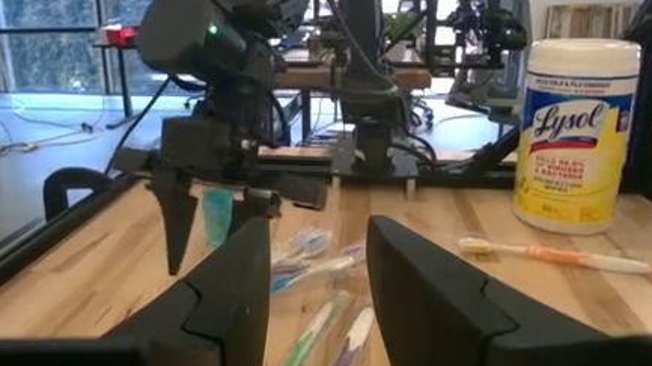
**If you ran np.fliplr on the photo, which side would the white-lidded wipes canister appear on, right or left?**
left

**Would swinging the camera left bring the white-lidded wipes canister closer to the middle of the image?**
no

